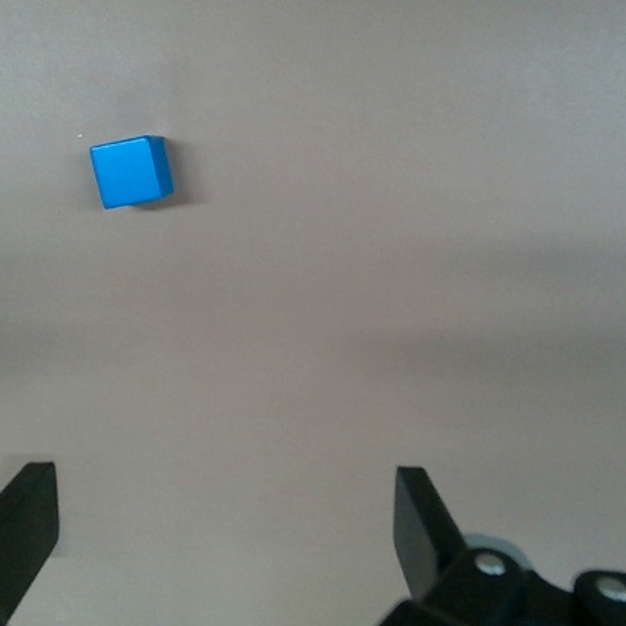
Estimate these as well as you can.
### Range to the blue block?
approx. 0.448 m

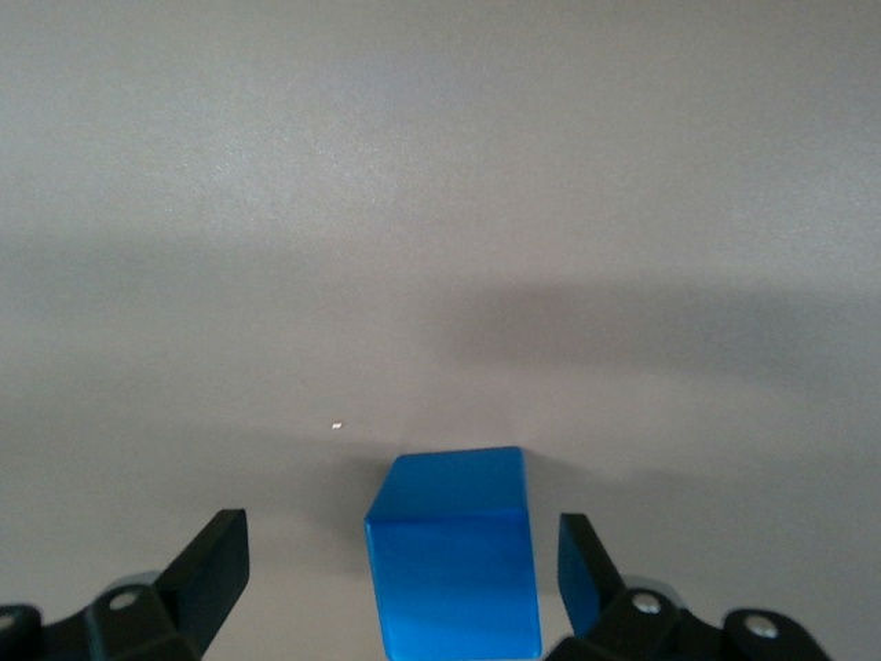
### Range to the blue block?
approx. 0.154 m

